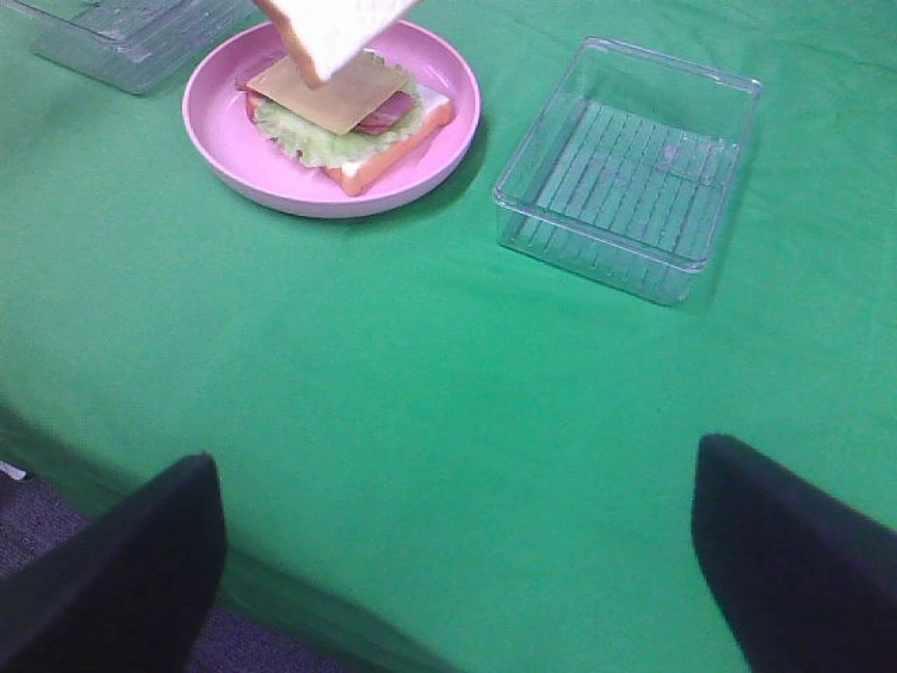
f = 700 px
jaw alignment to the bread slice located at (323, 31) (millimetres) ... left 64; up 77
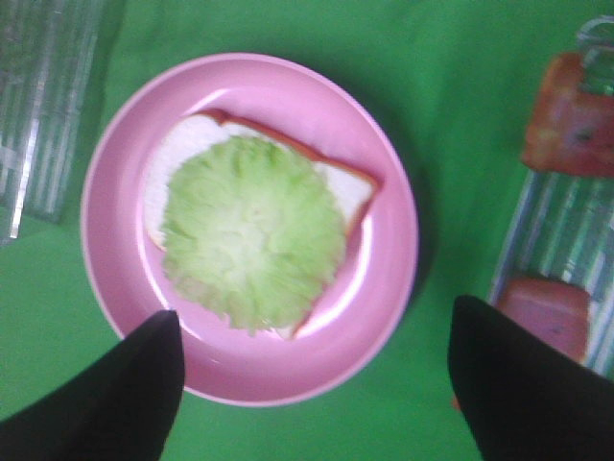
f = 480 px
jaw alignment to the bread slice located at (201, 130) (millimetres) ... left 58; up 17
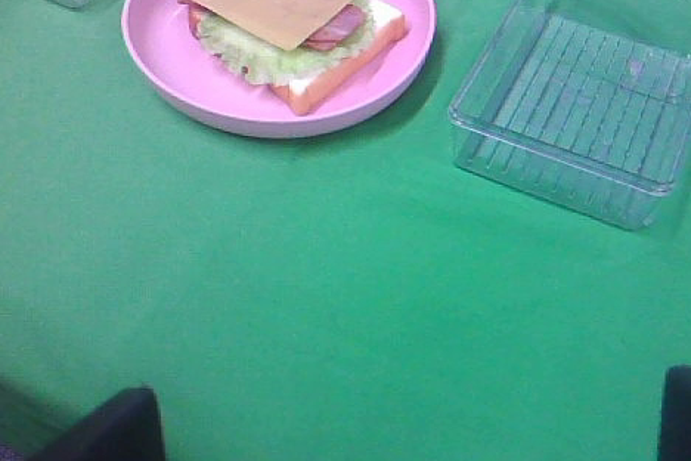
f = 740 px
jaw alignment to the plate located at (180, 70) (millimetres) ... left 136; up 0
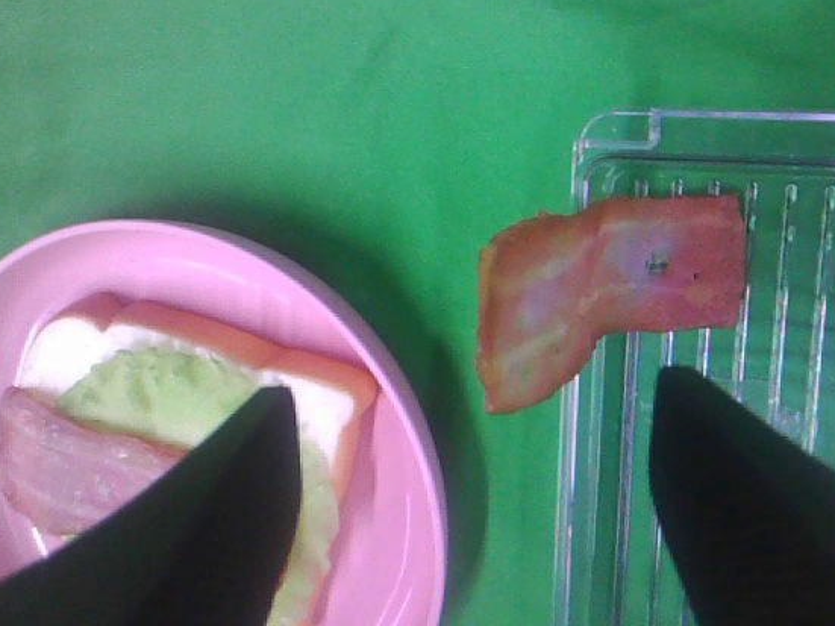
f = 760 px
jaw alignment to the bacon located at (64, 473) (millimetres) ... left 141; down 108
